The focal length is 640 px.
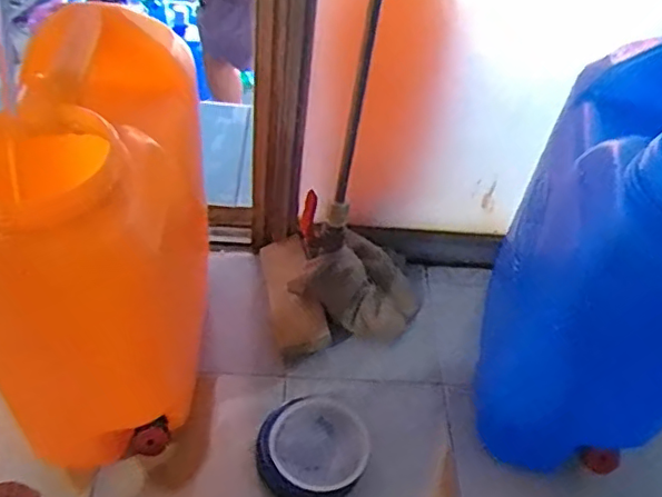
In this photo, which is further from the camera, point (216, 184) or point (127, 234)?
point (216, 184)

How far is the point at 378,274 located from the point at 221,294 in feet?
0.746

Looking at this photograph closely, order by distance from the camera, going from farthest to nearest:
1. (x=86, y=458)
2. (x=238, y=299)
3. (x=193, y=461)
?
(x=238, y=299) > (x=193, y=461) > (x=86, y=458)

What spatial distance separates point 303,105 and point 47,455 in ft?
1.532

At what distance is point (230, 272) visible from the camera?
0.931 metres

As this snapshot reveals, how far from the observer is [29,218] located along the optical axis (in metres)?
0.428

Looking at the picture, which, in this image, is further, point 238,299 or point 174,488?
point 238,299

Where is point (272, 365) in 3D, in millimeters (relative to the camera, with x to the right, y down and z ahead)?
(-75, 148, 821)

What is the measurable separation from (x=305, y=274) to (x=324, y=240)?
5.5cm

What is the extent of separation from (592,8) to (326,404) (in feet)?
1.825

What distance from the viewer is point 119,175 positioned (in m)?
0.460

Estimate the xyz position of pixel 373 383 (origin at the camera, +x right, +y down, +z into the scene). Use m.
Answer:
(0.054, 0.171, 0.824)

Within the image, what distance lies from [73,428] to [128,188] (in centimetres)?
27.7

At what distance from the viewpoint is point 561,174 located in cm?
64.4

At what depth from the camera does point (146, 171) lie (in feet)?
1.581

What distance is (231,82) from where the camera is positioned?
7.909 ft

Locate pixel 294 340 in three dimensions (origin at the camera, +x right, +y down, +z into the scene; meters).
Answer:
(-0.050, 0.124, 0.868)

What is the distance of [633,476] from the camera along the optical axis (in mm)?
752

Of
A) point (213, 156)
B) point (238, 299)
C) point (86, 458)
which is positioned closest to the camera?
point (86, 458)

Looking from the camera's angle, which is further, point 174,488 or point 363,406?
point 363,406

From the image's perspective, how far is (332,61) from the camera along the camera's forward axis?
2.306 feet

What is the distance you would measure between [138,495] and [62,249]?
0.361 metres

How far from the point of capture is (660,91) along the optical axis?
24.42 inches
